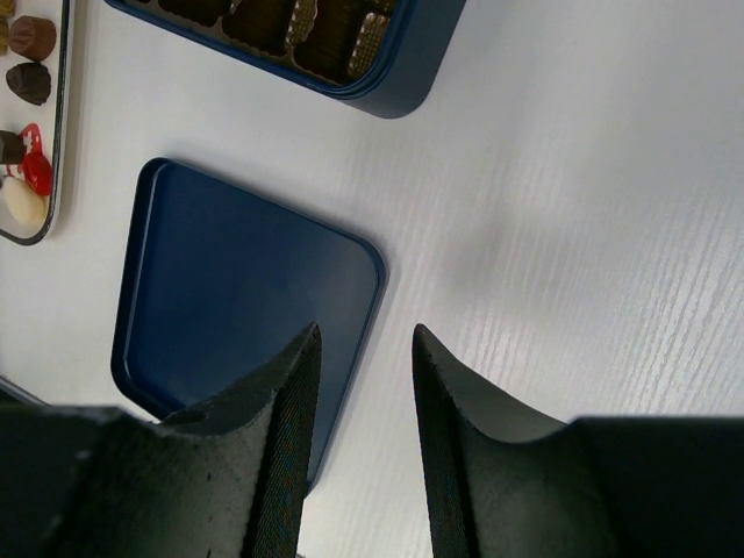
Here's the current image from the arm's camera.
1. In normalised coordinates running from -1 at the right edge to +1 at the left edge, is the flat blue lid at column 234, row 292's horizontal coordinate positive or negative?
positive
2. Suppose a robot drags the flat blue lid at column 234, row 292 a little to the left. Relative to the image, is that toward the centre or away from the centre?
away from the centre
